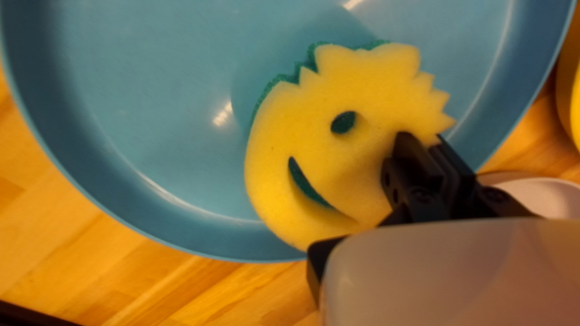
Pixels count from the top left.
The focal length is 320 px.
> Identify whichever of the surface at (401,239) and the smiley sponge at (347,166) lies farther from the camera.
The smiley sponge at (347,166)
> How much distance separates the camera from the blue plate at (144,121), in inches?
6.4 inches
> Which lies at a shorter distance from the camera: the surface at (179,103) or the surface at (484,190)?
The surface at (484,190)
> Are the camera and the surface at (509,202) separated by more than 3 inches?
Yes
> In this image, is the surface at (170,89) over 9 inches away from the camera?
No
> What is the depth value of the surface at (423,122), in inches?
5.6 inches
